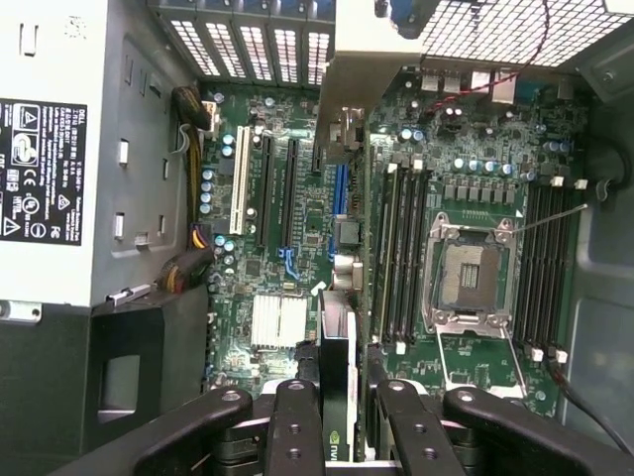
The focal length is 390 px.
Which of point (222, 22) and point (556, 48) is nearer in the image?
point (222, 22)

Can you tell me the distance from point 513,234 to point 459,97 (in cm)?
12.2

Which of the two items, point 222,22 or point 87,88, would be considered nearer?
point 87,88

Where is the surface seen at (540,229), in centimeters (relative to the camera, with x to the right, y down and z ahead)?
(18.9, -1.1, 32.5)

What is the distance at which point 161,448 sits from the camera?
8.0 cm

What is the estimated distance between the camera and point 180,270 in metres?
0.256

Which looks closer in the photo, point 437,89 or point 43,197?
point 43,197

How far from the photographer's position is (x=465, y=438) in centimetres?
9.7

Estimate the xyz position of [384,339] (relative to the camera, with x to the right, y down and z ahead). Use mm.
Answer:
(57, 80, 324)

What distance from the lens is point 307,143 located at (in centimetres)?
32.2

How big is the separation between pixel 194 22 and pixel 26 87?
0.318 ft

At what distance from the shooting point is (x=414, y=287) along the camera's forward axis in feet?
1.073

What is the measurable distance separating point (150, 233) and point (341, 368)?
174mm

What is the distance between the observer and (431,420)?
0.088m

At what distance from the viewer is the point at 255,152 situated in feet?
1.050

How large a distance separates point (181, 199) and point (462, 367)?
271 millimetres

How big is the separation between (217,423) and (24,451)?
0.155 meters

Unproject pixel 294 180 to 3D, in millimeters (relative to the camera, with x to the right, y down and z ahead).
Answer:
(-17, -50, 318)

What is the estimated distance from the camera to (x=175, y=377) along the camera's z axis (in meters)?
0.241

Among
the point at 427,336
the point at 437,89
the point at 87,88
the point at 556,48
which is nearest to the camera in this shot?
the point at 87,88

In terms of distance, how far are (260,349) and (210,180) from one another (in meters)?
0.145

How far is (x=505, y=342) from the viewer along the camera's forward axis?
0.332 metres

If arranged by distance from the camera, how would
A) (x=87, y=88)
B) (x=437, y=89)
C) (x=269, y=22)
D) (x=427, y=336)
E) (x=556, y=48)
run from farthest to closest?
(x=427, y=336) > (x=437, y=89) > (x=556, y=48) > (x=269, y=22) > (x=87, y=88)
